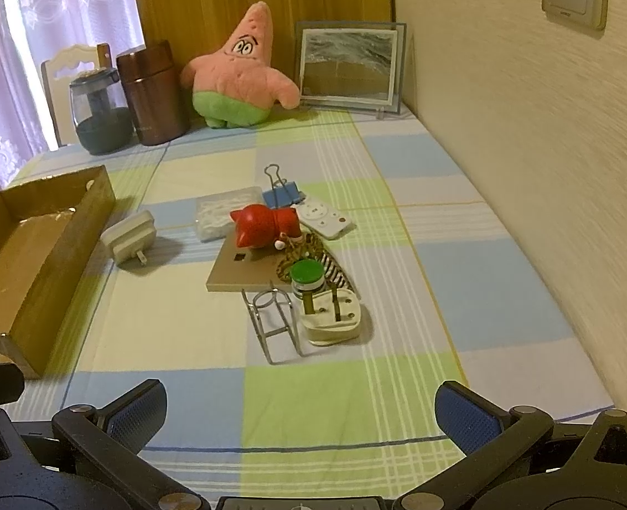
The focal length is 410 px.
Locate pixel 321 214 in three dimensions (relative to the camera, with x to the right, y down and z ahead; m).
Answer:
(0.010, -0.047, 0.470)

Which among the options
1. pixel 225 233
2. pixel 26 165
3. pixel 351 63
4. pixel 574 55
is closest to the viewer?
pixel 574 55

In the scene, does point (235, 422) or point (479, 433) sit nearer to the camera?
point (479, 433)

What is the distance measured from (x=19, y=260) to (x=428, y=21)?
2.359 feet

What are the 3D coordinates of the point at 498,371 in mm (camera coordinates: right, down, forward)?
(149, 90, 297)

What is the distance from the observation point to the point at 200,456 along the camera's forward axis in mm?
263

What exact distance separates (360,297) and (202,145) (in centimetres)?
46.7

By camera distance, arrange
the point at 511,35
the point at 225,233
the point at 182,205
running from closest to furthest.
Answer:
the point at 511,35
the point at 225,233
the point at 182,205

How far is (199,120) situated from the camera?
81.0 cm

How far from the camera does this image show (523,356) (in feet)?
0.999

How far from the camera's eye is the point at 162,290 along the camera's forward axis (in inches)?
16.16

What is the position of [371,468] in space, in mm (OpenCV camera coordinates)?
(40, 141, 248)

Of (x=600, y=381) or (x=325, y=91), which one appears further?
(x=325, y=91)

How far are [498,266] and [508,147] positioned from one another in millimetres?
138

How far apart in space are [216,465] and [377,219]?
0.320 metres

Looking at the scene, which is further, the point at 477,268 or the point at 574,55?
the point at 477,268

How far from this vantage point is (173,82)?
2.327 ft

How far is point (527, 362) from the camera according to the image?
0.299 meters

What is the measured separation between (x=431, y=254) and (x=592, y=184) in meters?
0.184

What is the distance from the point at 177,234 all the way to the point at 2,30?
1.667 metres

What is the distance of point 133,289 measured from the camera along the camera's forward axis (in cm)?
41.6

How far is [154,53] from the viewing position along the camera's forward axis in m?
0.656

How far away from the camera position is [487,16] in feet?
1.289
